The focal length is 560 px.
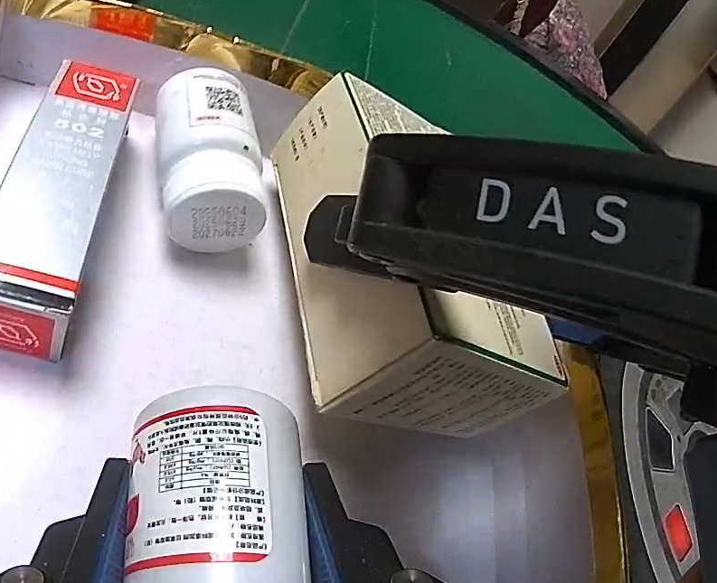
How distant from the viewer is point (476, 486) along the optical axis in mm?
177

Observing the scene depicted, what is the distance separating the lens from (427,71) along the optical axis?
1.179 feet

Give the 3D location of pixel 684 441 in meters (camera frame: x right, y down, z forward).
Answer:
(0.195, 0.077, 0.274)

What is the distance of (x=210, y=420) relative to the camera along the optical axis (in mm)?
100

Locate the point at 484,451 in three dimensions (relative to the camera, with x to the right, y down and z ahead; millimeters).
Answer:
(46, 54, 187)

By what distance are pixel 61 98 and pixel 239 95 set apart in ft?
0.191

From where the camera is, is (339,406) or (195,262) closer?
(339,406)

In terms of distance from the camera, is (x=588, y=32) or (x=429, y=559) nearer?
(x=429, y=559)

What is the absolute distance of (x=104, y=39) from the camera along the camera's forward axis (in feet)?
0.544

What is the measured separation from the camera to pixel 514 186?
0.254ft

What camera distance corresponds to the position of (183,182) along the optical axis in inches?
5.90

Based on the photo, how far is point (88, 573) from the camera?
0.226ft

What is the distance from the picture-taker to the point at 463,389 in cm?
13.7

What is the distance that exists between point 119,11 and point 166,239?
0.277 feet

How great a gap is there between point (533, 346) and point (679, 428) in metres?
0.204

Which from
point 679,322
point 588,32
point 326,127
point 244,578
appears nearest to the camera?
point 679,322

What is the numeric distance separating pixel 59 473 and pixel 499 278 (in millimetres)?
105

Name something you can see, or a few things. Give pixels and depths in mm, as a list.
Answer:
- white pill bottle (214, 519): 87 mm
